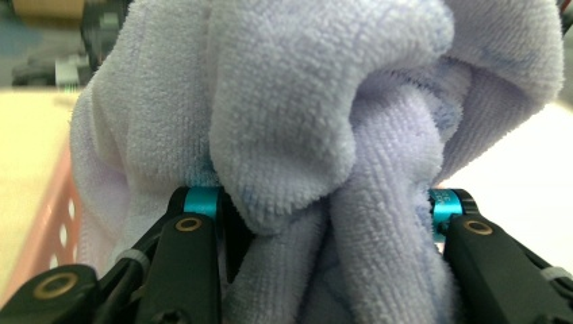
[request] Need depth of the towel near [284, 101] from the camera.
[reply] Depth: 0.06 m.
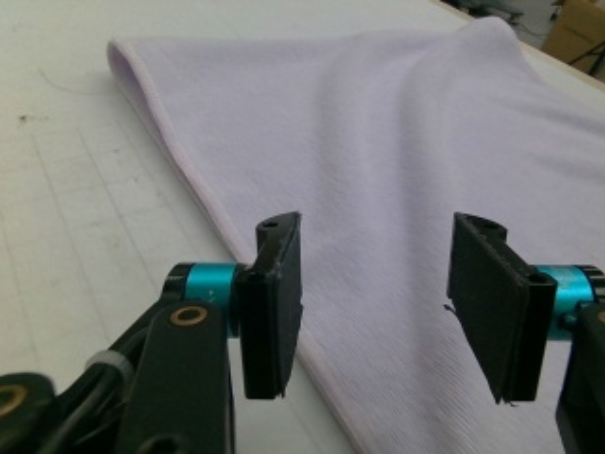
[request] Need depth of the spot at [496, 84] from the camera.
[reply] Depth: 0.36 m.
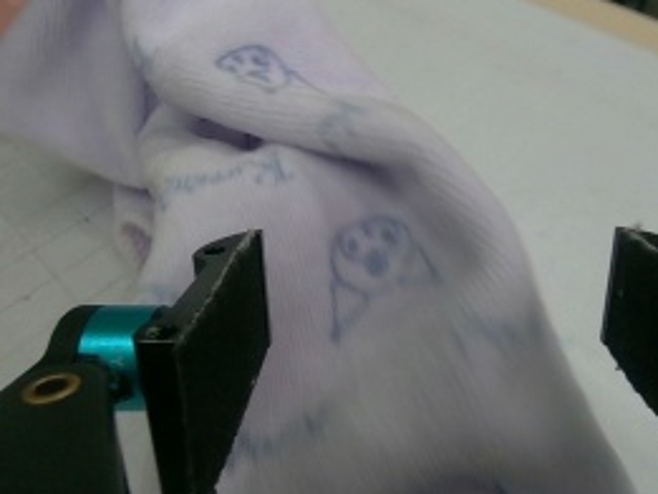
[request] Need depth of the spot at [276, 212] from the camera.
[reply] Depth: 0.14 m.
